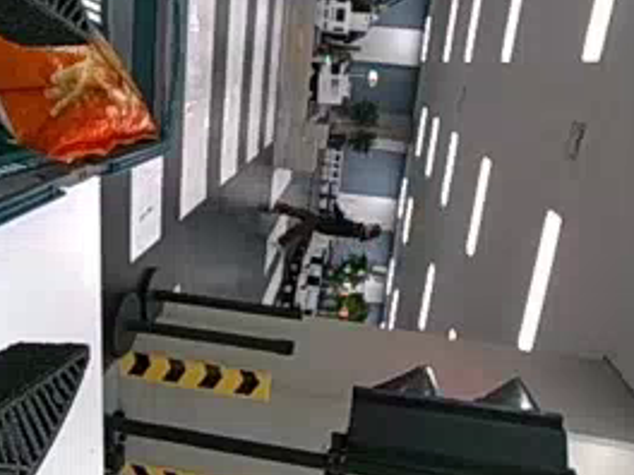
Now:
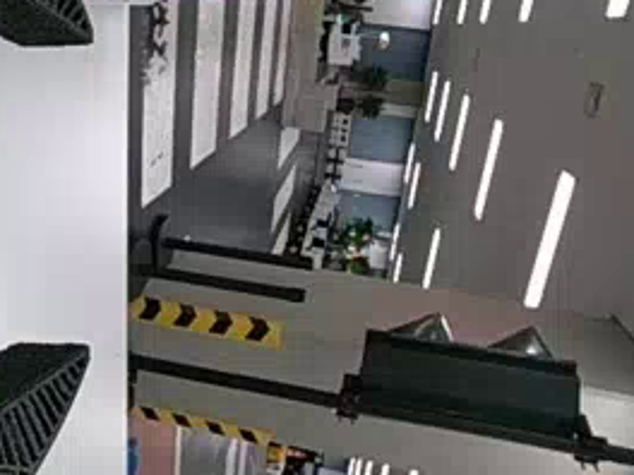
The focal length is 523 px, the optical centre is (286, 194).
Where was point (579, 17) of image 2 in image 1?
[557, 61]
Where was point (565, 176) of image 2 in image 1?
[552, 216]
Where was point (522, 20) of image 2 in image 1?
[504, 61]
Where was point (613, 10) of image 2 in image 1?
[588, 55]
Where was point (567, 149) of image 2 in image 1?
[553, 190]
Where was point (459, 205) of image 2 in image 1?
[452, 242]
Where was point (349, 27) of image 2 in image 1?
[338, 67]
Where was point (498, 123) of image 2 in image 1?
[486, 162]
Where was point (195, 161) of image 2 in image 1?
[185, 212]
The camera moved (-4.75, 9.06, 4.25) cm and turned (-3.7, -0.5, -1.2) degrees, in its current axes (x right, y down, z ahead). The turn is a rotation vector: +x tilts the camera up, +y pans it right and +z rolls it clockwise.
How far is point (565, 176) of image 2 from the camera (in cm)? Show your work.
Same point in image 1: (552, 216)
Lens distortion: small
Without the rotation = (552, 216) rotated by (3.7, 0.5, 1.2) degrees = (557, 188)
Parallax in y = 188 - 176 = 12 px
Pixels from centre = 188 - 194 = -6 px
Depth = (focal length · move down - pixels from centre · move ahead) / parallax = (523 · 9.06 - (-6) · 4.25) / 12 = (4738.38 - (-25.5)) / 12 = 4763.88 / 12 = 397.0 cm
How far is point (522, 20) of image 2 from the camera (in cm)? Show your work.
Same point in image 1: (504, 61)
Lens distortion: small
Without the rotation = (504, 61) rotated by (3.7, 0.5, 1.2) degrees = (517, 29)
Parallax in y = 29 - 20 = 9 px, too small to triangulate
Depth ≈ 602.3 cm
